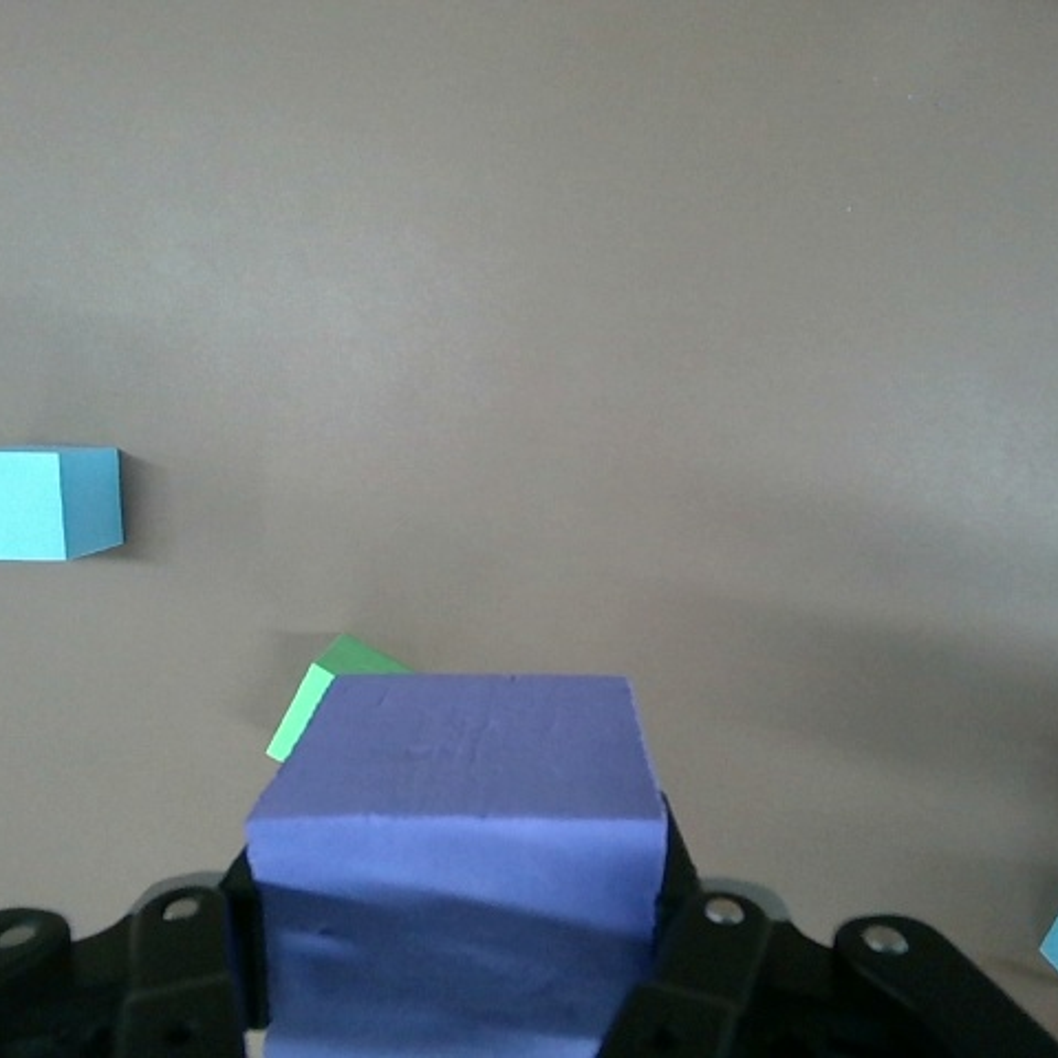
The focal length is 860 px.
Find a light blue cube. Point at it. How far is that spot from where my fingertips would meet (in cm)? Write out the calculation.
Where the fingertips would meet: pixel (473, 861), depth ≈ 16.4 cm
Light blue cube: pixel (31, 505), depth ≈ 45.6 cm
Ahead = object depth - fingertip depth = 45.6 - 16.4 = 29.2 cm
Right of the fingertips ≈ -25.6 cm
Down from the fingertips ≈ -8.0 cm
Distance = √(ahead² + right² + down²) = √(29.2² + (-25.6)² + (-8.0)²) = 39.6 cm
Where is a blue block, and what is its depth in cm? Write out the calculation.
Location: (459, 832)
Edges: (252, 866), (662, 866)
Span in pixels = 662 - 252 = 410 px
Real span ≈ 5.8 cm
Distance = focal length × real span / span in pixels = 860 × 5.8 / 410 = 12.2 cm
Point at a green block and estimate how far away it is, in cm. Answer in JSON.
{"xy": [360, 655], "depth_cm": 50.1}
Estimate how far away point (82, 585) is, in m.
0.52
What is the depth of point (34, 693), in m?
0.54
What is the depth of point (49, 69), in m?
0.48
